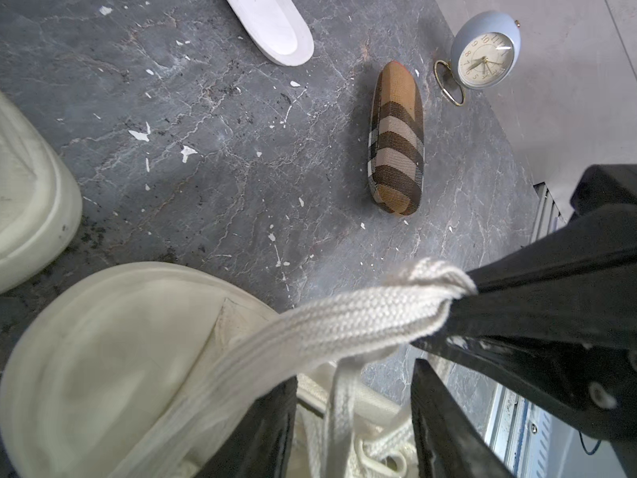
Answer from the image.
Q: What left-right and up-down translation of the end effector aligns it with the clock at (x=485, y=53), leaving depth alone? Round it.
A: 0.18 metres right, 0.12 metres up
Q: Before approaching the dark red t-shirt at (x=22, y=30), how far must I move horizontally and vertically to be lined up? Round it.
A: not in the image
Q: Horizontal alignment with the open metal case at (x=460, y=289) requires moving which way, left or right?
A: open metal case not visible
